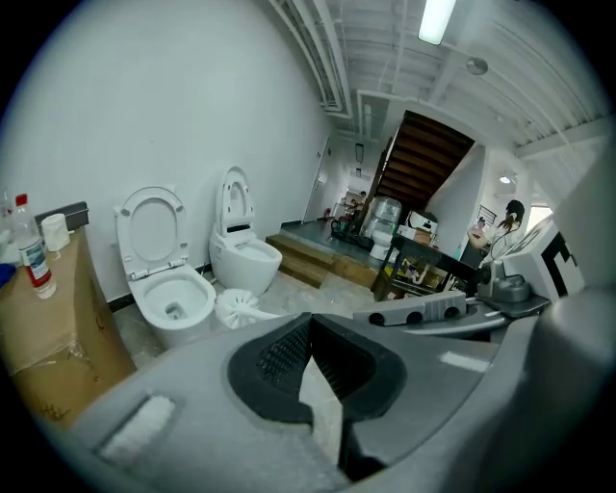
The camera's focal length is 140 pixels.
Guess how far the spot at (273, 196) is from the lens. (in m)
1.876 m, roughly.

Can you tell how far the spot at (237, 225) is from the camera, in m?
Estimated at 1.149 m.

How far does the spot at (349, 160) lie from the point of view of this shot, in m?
That's 4.259 m.

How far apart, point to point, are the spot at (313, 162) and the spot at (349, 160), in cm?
Looks like 240.2 cm.

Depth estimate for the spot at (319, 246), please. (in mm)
It's roughly 2207 mm from the lens.

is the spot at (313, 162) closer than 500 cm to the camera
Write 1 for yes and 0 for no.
1

